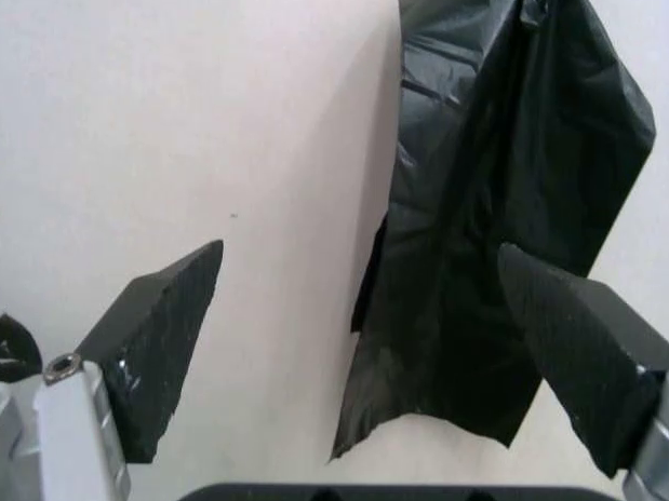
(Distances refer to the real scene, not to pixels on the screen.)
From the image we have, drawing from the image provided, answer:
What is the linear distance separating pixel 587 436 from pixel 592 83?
15.58 inches

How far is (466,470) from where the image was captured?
0.585m

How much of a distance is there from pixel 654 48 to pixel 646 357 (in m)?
0.536

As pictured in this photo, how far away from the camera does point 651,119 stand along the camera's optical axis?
0.382 meters

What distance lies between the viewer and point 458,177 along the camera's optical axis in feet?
1.280

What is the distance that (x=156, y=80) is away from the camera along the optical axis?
351mm

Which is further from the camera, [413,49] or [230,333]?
[230,333]

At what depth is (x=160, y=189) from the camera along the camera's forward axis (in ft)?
1.247

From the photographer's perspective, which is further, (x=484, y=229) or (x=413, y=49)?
(x=484, y=229)

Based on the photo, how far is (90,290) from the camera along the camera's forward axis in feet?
1.293

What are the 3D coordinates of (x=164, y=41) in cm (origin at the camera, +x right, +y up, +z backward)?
(-16.7, 15.5, -34.3)

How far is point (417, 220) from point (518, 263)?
24.0cm

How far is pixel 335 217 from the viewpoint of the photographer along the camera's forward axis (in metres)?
0.432

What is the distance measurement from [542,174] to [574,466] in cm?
47.4

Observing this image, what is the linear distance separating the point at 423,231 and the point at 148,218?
300mm

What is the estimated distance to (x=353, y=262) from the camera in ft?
1.491

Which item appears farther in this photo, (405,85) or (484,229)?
(484,229)

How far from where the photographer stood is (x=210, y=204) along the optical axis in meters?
0.396

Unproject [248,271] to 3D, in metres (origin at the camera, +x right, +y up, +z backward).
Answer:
(-0.105, -0.020, -0.427)

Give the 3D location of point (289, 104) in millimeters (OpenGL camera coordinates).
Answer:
(-49, 120, -382)

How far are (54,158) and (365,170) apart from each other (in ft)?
1.087
